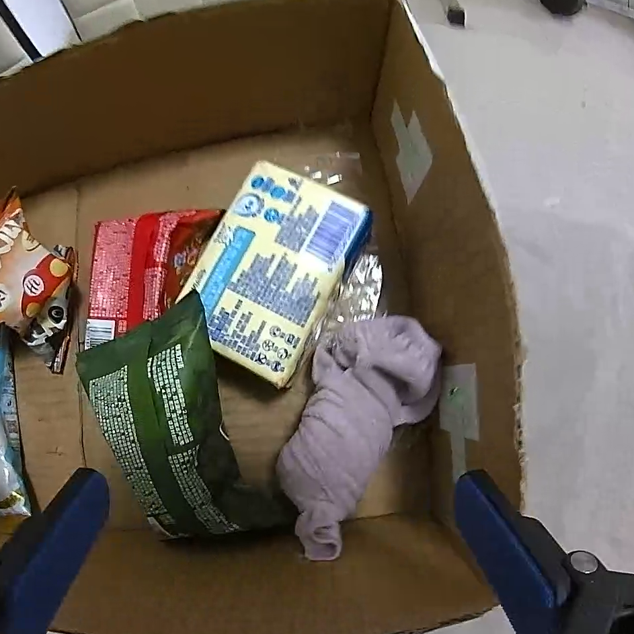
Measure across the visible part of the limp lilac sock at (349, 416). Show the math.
Actual span ≈ 10.1 cm
Edge pixels: (294, 504), (413, 319)
Apparent span = √((413 - 294)² + (504 - 319)²) = 220 px
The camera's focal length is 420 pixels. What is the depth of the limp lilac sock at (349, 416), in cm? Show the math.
Depth = focal length × actual span / apparent span = 420 × 10.1 / 220 = 19.3 cm
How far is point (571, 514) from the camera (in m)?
0.20
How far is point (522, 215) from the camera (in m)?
0.23
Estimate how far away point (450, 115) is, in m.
0.13
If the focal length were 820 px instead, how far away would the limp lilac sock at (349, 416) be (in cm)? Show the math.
Depth = focal length × actual span / apparent span = 820 × 10.1 / 220 = 37.6 cm
